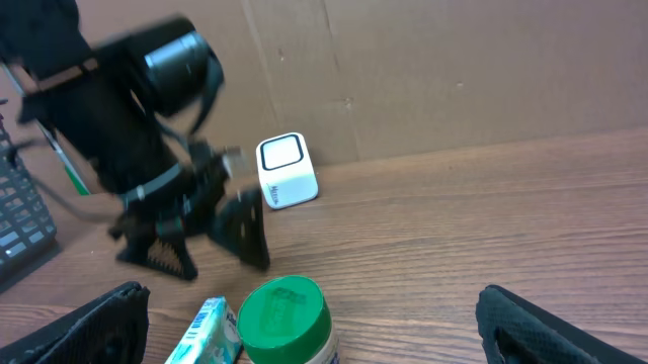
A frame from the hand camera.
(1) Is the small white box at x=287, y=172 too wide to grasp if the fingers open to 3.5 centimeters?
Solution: yes
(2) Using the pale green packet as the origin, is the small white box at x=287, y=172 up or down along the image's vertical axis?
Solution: up
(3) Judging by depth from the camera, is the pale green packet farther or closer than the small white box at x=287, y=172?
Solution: closer
